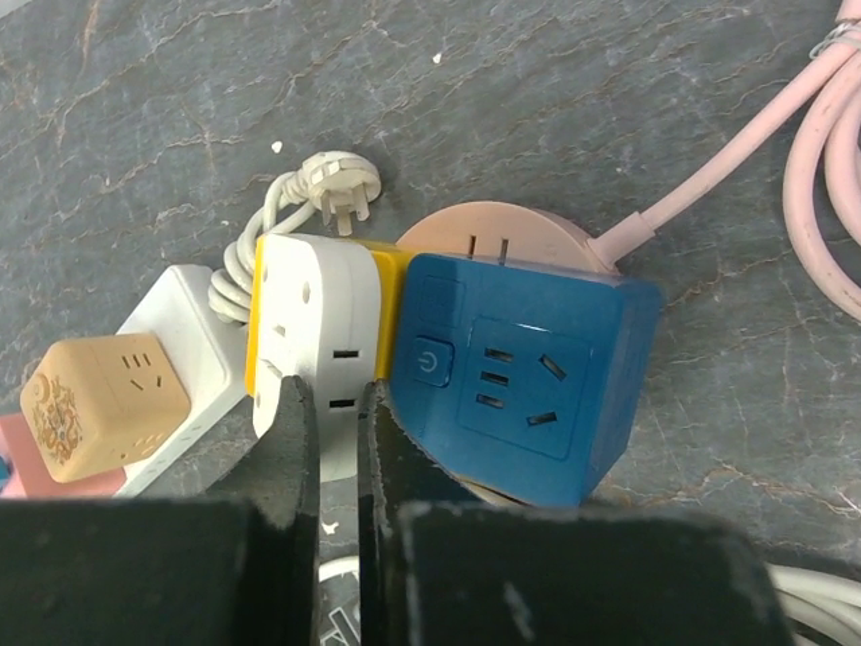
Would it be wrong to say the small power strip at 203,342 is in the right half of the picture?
Yes
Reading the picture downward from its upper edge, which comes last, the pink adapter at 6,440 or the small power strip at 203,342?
The pink adapter
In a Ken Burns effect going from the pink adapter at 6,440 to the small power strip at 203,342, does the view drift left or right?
Right
